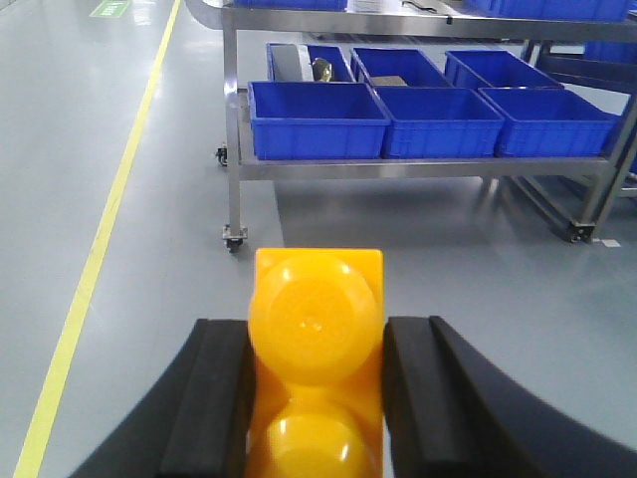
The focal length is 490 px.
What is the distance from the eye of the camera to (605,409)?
1.380m

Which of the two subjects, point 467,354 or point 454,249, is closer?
point 467,354

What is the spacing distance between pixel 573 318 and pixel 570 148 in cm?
62.1

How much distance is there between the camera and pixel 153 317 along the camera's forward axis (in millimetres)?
1550

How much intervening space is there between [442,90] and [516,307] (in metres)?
0.862

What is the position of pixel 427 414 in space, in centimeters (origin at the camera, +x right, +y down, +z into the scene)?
(1.9, 3.3, 8.5)

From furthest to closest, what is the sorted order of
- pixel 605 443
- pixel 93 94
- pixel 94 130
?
pixel 93 94
pixel 94 130
pixel 605 443

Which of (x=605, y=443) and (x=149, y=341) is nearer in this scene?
(x=605, y=443)

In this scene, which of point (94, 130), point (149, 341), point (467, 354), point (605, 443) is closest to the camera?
point (605, 443)

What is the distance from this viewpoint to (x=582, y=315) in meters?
1.696

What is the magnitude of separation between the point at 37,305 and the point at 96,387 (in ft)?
1.384

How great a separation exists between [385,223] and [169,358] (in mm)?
1030

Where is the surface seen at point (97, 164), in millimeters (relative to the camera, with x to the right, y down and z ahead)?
(-1041, -279, 2352)

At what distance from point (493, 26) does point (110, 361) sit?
148.0 cm

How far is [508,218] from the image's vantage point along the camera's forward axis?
2.185m

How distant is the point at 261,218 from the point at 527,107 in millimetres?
1186

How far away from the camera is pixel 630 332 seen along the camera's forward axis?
1.642 m

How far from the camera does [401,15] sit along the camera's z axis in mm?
1418

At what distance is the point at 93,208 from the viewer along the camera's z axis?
204.5cm

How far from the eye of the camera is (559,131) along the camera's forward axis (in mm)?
1783

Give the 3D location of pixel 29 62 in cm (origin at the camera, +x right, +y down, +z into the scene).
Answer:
(-201.9, -113.6, 349.4)

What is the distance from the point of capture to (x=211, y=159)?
2.451m
